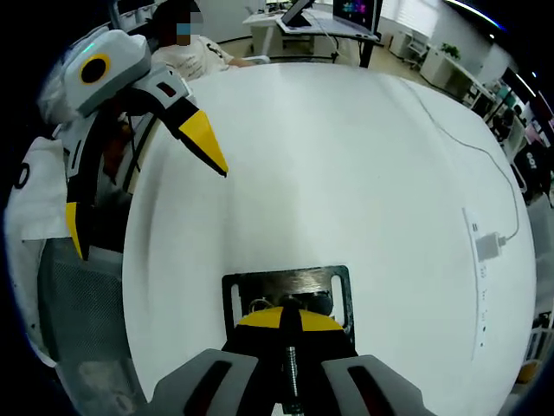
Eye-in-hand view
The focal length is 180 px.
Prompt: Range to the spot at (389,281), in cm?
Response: 18.1 cm

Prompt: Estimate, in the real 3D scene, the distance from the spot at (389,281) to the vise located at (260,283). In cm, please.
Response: 14.7 cm

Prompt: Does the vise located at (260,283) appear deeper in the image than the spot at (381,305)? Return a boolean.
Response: False

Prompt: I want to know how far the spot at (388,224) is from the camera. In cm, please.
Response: 20.4 cm

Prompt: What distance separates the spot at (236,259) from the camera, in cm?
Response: 19.6 cm

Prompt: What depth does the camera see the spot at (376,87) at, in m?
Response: 0.314 m

